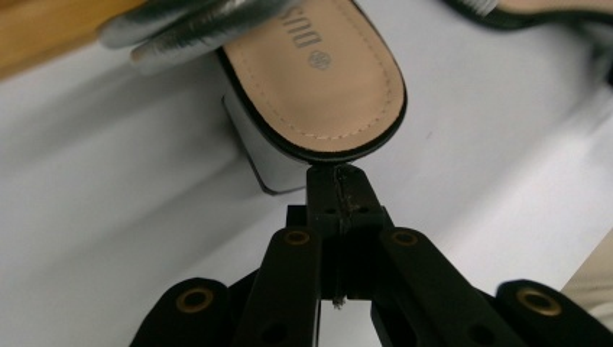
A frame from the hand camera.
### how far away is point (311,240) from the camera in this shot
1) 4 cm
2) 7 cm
2

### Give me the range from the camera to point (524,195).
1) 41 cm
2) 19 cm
2

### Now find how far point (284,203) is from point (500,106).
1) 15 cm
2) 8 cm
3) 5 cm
1

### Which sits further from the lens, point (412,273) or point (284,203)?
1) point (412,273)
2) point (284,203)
2

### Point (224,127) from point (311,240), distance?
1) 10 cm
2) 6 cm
1

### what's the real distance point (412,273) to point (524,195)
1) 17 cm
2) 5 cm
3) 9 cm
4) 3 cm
1

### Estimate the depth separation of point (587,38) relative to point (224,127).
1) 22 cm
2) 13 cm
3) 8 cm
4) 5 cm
3

